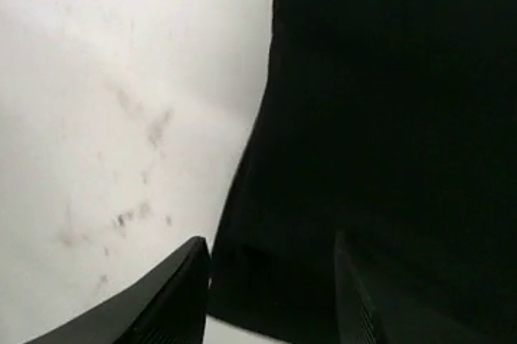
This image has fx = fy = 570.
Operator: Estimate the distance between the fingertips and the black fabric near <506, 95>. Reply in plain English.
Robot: About 9 centimeters from the black fabric near <506, 95>.
